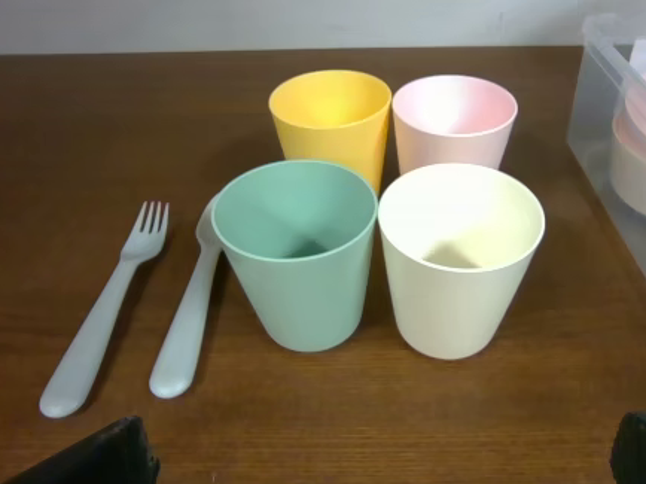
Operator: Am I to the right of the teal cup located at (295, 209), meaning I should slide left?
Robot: yes
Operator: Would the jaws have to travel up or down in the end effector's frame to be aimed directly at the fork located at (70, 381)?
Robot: down
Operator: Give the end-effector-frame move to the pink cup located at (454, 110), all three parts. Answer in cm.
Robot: 4.5 cm right, then 2.4 cm up, then 27.5 cm forward
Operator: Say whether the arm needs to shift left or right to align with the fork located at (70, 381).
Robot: left
